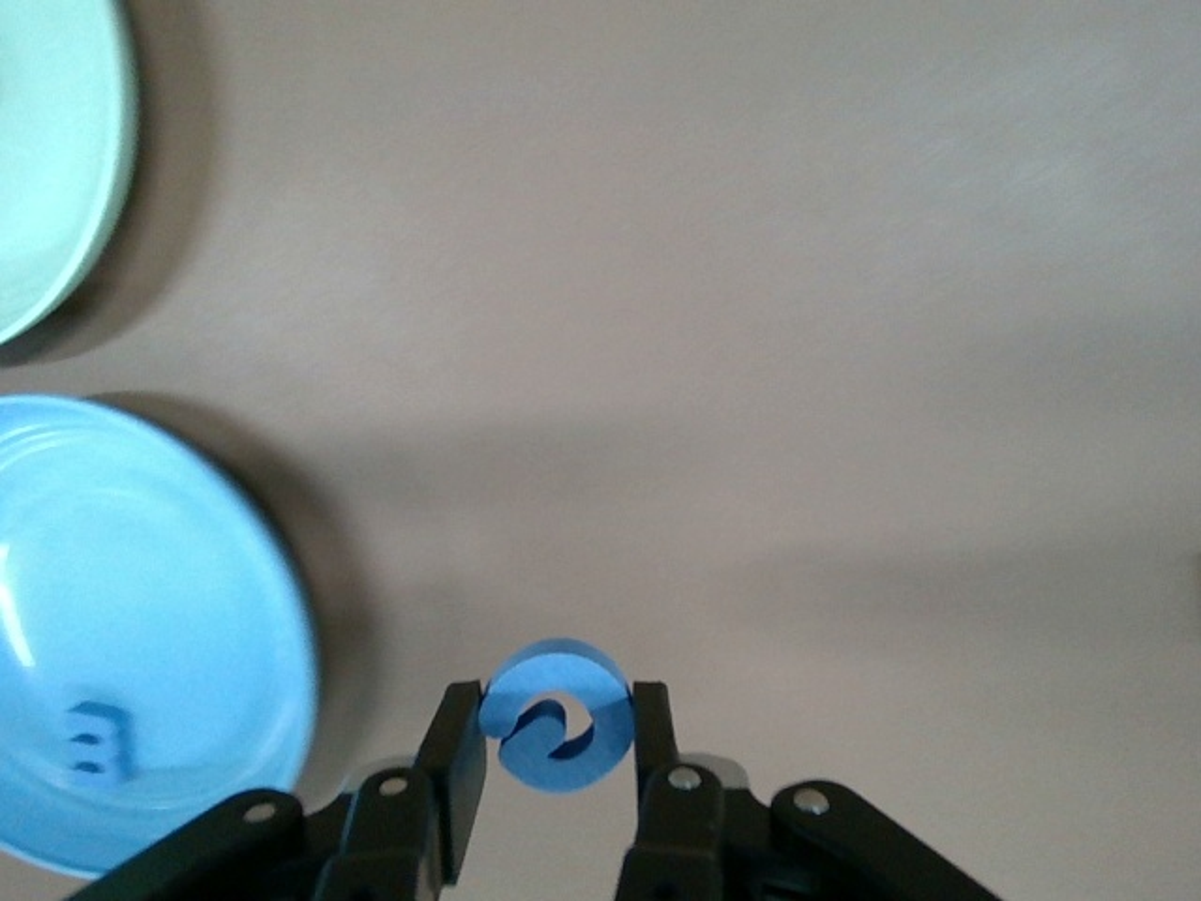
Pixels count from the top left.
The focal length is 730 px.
object width the blue letter at pixel [554, 714] = 1.2 in
the blue letter at pixel [554, 714] depth value = 5.8 in
